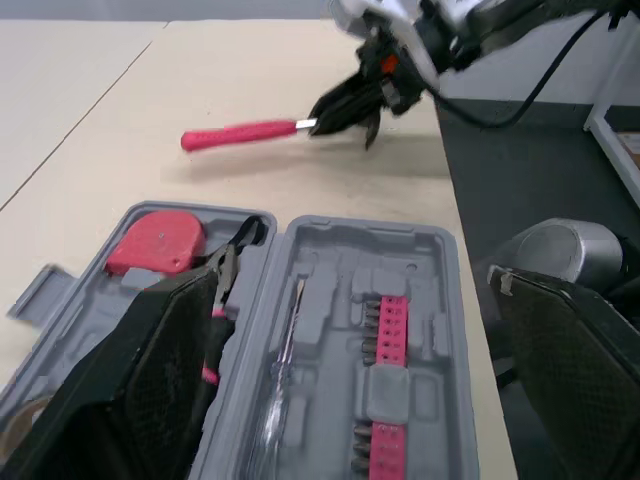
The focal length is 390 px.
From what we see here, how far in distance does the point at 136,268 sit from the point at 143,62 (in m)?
0.397

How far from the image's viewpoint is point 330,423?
0.202 metres

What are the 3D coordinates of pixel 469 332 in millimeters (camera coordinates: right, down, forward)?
(92, 58, 248)

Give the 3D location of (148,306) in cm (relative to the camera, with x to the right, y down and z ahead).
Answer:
(-3.2, 1.2, 7.1)

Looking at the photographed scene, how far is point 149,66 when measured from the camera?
1.722ft

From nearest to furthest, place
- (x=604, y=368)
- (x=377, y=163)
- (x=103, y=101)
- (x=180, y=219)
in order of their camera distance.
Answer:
(x=604, y=368), (x=180, y=219), (x=377, y=163), (x=103, y=101)

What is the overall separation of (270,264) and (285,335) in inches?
2.08

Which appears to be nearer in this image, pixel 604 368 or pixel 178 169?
pixel 604 368

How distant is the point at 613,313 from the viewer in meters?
0.069

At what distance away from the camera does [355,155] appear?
1.218 feet

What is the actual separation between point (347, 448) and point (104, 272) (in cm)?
19.6

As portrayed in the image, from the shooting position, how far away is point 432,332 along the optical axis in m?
0.236

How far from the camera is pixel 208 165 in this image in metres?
0.369

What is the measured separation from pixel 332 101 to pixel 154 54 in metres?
0.339

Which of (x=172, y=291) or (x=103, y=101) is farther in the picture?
(x=103, y=101)

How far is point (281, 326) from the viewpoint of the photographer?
0.234 metres

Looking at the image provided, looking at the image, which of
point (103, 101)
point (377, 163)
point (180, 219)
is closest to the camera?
point (180, 219)

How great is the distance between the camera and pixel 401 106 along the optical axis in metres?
0.343

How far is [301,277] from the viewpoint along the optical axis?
0.263 metres

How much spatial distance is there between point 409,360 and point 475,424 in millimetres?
47

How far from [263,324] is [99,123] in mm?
342

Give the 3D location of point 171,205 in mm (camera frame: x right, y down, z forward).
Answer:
(-117, -27, 305)

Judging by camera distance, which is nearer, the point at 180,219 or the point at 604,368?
the point at 604,368
